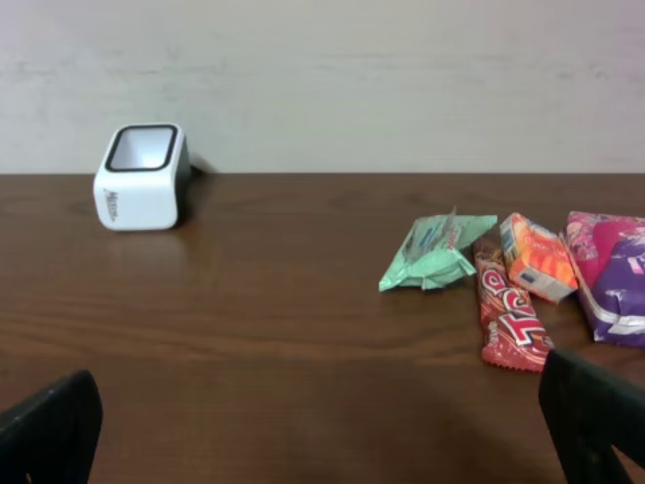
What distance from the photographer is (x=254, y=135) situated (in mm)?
590

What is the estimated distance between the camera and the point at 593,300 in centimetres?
33.1

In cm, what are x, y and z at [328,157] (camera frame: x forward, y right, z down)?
(60.5, 0.8, -11.6)

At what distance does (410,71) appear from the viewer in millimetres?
542

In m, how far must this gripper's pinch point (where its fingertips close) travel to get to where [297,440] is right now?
0.194

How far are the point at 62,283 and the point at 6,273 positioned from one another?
0.217 feet

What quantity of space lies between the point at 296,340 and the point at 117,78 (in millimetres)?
435

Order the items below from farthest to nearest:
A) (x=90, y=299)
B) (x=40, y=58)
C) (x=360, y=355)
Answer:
1. (x=40, y=58)
2. (x=90, y=299)
3. (x=360, y=355)

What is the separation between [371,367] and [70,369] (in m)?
0.221

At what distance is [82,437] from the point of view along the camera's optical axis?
0.268 ft

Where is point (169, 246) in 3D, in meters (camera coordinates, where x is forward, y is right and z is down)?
(0.454, -0.161, 0.005)

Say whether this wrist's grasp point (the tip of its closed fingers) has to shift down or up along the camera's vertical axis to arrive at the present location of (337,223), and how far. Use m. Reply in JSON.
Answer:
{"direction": "up", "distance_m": 0.055}

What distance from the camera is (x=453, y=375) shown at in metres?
0.311

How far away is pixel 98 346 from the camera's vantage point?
1.093 feet

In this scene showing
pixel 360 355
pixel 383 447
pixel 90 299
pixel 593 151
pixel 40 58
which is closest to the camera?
pixel 383 447

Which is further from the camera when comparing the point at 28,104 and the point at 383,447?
the point at 28,104

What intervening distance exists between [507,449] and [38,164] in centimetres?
68.0

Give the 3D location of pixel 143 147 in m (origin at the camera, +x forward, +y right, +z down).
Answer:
(0.490, -0.205, -0.108)

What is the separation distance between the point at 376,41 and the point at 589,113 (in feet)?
0.951

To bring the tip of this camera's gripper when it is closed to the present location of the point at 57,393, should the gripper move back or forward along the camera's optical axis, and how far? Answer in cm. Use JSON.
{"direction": "back", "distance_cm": 1.7}

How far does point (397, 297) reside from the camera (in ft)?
1.264

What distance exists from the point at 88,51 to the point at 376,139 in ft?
1.269

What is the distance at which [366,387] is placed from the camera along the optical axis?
11.90 inches

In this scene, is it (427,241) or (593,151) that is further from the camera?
(593,151)

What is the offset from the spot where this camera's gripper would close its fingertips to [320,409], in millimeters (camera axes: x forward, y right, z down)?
(192, 2, 76)

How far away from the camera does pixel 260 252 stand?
44.7cm
